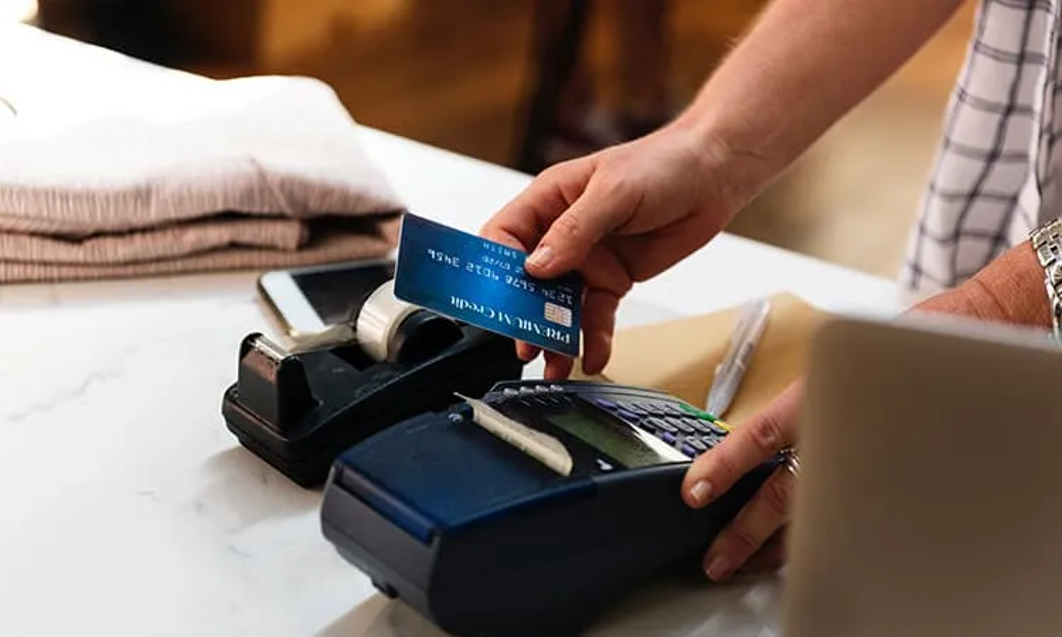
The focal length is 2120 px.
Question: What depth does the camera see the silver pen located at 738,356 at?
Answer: roughly 103.6 centimetres

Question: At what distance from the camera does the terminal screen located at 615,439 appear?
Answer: roughly 86.8 centimetres

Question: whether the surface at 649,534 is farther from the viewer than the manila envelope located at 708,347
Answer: no

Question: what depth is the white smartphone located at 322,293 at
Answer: roughly 108.1 centimetres

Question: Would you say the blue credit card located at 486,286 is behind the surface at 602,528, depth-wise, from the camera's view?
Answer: yes

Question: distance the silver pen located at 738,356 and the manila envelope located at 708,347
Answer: roughly 2.3 centimetres

